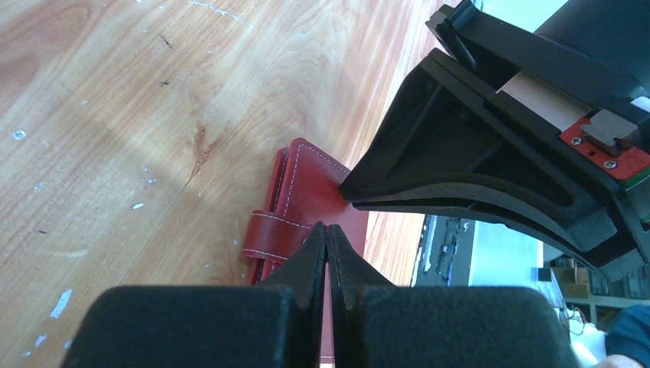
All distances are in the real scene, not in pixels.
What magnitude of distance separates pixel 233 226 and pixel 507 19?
0.661 metres

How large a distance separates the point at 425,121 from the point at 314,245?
72 mm

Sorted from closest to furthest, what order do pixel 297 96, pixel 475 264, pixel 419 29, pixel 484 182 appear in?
1. pixel 484 182
2. pixel 297 96
3. pixel 419 29
4. pixel 475 264

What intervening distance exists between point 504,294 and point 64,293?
5.03 inches

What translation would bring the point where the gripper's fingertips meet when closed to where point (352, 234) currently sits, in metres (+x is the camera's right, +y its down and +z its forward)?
(0.013, 0.009, 0.041)

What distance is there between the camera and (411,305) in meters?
0.033

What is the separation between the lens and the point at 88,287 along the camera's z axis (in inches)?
4.33

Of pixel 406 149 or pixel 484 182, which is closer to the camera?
pixel 484 182

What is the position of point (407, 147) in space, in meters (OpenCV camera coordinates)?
(0.034, -0.018, 0.148)

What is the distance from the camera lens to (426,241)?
31.0 centimetres

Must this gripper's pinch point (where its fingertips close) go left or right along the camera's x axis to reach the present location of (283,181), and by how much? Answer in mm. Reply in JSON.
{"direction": "left", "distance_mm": 23}

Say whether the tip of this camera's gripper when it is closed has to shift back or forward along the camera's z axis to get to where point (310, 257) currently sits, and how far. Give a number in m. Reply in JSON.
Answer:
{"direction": "back", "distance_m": 0.048}

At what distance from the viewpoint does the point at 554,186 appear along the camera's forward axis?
91mm

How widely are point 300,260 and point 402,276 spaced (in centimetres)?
19.0

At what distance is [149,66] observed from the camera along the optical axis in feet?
0.434

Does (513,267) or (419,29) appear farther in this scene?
(513,267)

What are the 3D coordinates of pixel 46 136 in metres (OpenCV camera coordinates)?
(-0.092, -0.017, 0.105)

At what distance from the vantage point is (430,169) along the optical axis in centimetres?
13.7

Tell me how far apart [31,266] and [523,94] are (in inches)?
6.26

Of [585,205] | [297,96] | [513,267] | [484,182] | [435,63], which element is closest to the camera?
[585,205]

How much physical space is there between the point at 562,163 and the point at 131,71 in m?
0.150

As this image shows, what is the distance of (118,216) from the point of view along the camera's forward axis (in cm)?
11.9

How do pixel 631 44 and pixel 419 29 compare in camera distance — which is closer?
pixel 631 44

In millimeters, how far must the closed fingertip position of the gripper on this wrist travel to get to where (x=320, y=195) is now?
29

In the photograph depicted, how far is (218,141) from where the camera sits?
0.502 ft

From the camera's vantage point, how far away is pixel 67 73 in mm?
111

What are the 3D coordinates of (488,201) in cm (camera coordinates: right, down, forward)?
(5.6, 0.5, 11.6)
